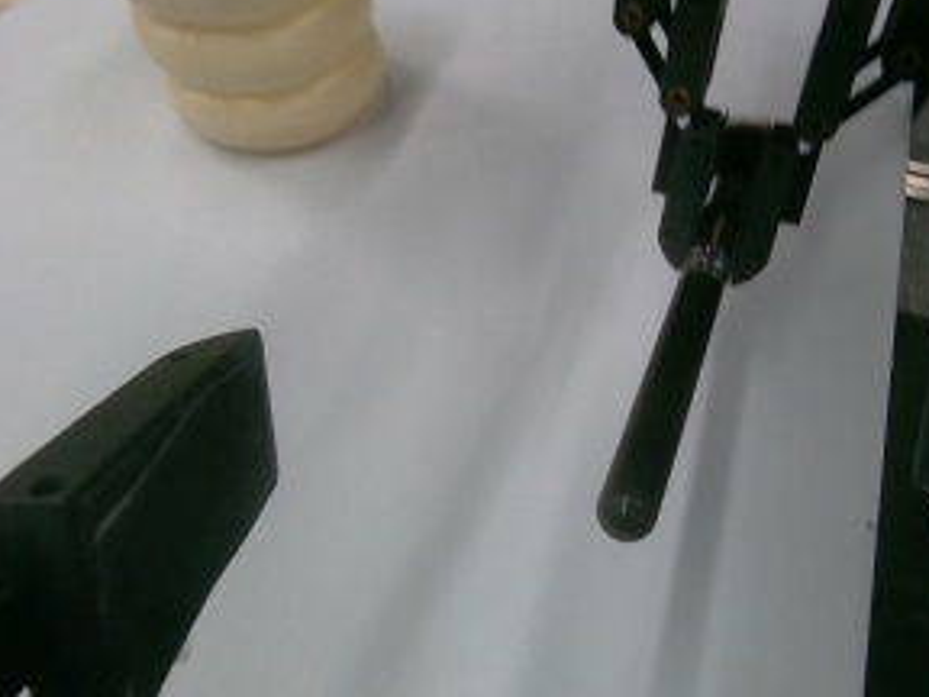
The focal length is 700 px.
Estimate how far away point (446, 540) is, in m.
0.223
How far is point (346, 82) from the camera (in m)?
0.320
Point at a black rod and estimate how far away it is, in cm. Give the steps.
Pixel: (666, 398)
Edges: (635, 399), (684, 415)
Size in pixels = √((684 - 635)² + (415 - 399)²) = 52 px
True size ≈ 1.1 cm
Distance from the camera = focal length × true size / size in pixels = 700 × 1.1 / 52 = 14.8 cm
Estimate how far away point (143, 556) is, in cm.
6.6
